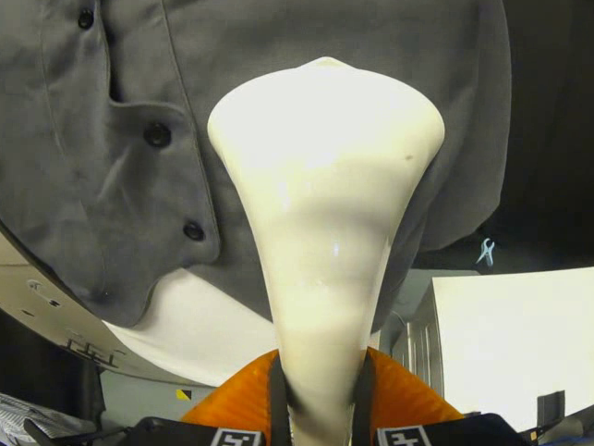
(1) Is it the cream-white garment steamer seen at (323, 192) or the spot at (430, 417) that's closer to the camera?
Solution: The spot at (430, 417)
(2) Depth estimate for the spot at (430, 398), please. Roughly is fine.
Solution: 8 cm
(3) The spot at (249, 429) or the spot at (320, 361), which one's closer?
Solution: The spot at (249, 429)
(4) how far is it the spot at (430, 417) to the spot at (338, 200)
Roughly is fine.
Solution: 10 cm
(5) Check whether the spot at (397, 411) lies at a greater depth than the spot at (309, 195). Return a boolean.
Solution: False
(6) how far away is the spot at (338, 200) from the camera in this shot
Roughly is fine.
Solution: 12 cm
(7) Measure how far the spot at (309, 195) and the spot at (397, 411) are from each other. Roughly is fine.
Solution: 10 cm
